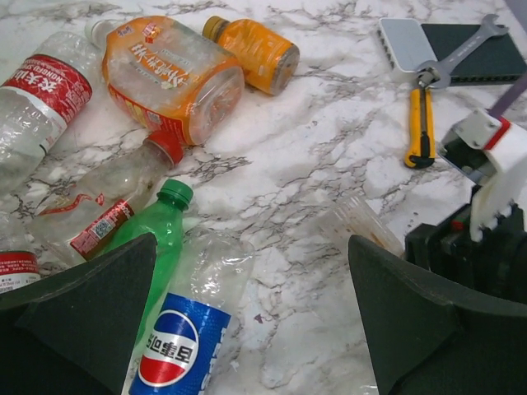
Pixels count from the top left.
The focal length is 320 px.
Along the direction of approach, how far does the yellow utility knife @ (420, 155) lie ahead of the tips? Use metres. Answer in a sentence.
The remaining forward travel before the fingers are even with the yellow utility knife @ (420, 155) is 0.22 m.
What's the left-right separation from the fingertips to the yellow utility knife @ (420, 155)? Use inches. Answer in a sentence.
Compared with the fingertips, the yellow utility knife @ (420, 155) sits off to the side by 8 in to the right.
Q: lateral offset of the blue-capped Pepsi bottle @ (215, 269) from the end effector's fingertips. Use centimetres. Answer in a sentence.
The side offset from the fingertips to the blue-capped Pepsi bottle @ (215, 269) works out to 3 cm to the left.
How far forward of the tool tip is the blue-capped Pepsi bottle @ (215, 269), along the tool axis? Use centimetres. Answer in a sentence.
In the pointing direction, the distance still to close between the jaws and the blue-capped Pepsi bottle @ (215, 269) is 5 cm.
